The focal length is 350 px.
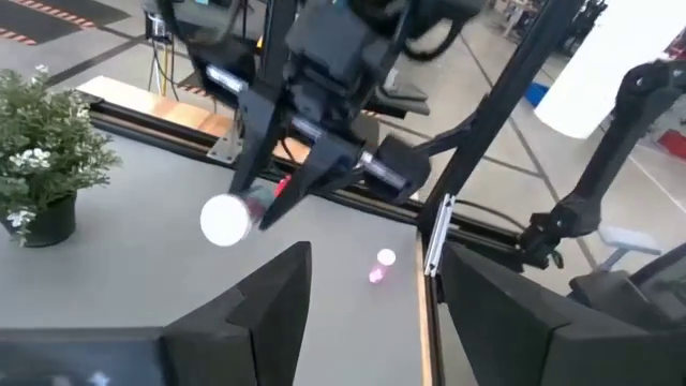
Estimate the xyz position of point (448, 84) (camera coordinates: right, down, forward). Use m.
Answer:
(1.200, -1.313, 4.041)

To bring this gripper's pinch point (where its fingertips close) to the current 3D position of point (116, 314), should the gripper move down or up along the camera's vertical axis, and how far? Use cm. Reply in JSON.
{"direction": "down", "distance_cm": 12.5}

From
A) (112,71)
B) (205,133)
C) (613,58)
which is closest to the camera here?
(205,133)

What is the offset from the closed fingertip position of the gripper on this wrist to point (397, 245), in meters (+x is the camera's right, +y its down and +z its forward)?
(0.087, 0.072, 0.547)

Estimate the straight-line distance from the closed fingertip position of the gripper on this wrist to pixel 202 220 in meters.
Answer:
0.120

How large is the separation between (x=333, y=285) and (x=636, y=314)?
1401mm

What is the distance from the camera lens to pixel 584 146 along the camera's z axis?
390.6 cm

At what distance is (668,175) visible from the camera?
385.5 cm

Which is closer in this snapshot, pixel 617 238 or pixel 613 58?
pixel 617 238

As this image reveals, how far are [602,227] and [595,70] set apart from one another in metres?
3.096

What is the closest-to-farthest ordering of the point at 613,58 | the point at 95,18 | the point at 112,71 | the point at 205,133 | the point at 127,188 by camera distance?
the point at 127,188 → the point at 205,133 → the point at 112,71 → the point at 95,18 → the point at 613,58

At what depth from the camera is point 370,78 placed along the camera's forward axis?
20.0 cm

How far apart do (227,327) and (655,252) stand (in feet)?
5.774

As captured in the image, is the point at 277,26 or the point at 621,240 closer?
the point at 277,26

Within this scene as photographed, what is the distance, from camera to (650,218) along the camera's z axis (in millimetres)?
2959

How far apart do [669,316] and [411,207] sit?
1356mm

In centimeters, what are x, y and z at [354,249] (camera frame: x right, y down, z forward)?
(1.5, 9.3, 61.4)

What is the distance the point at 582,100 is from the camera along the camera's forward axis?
144.72 inches

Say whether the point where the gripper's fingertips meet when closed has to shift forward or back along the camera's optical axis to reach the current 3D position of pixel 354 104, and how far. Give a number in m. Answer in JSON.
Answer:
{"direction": "forward", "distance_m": 0.112}

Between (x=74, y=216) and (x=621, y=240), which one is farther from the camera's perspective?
(x=621, y=240)

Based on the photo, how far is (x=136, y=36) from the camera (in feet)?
8.871

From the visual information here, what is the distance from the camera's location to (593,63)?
11.515ft

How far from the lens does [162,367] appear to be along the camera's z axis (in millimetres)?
36

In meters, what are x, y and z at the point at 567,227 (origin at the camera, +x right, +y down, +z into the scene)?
(0.420, 0.059, 0.653)

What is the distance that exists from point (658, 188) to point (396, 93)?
394.6 centimetres

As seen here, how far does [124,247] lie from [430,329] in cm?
46.8

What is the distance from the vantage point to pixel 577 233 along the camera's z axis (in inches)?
25.58
